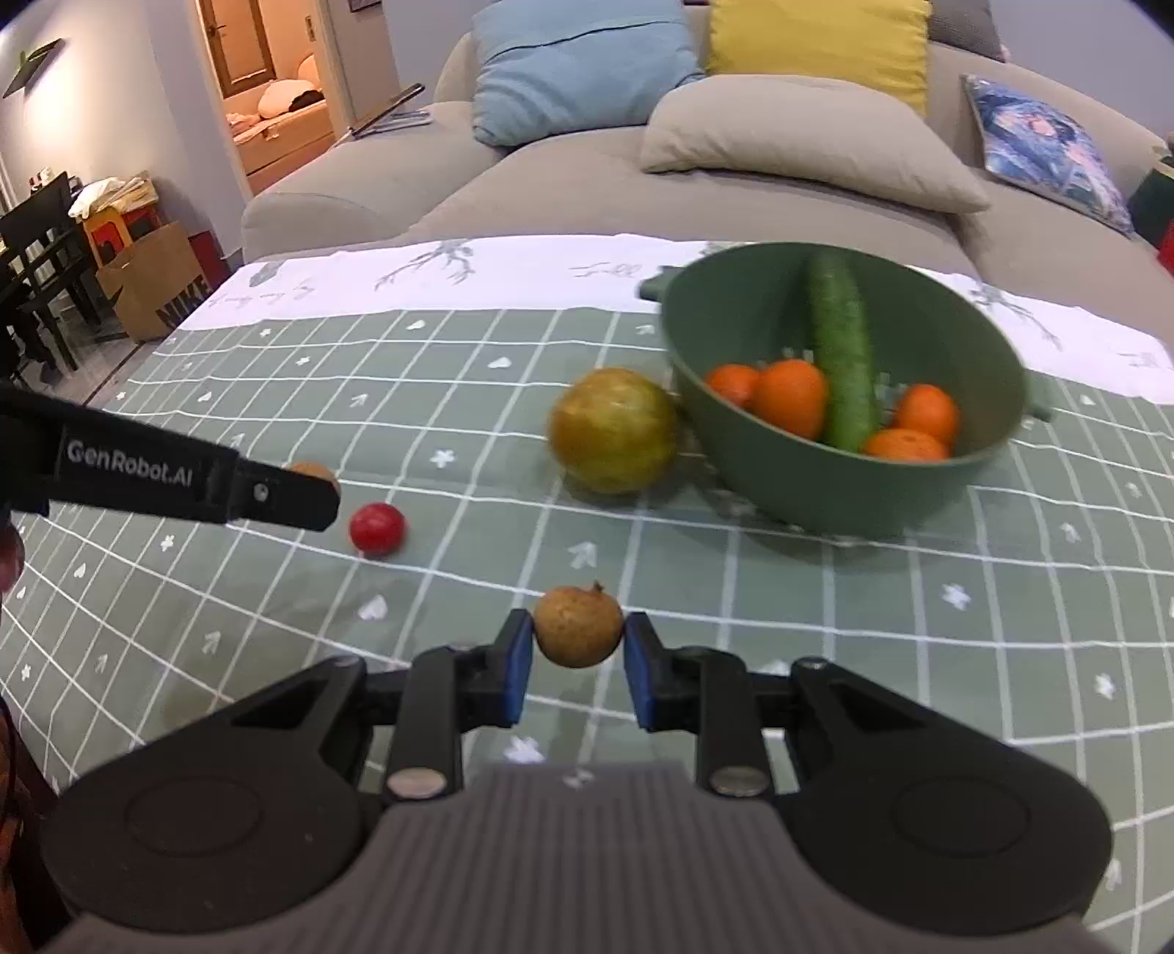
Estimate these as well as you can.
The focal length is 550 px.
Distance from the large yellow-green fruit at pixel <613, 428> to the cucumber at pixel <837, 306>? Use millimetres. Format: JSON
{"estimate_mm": 151}

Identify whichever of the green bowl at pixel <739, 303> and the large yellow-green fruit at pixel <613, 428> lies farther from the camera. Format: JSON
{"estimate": "green bowl"}

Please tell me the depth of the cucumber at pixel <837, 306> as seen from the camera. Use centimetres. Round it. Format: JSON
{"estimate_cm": 27}

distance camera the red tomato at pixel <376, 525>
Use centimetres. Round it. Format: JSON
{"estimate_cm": 27}

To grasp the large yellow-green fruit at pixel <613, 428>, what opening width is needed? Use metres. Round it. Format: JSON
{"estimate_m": 0.06}

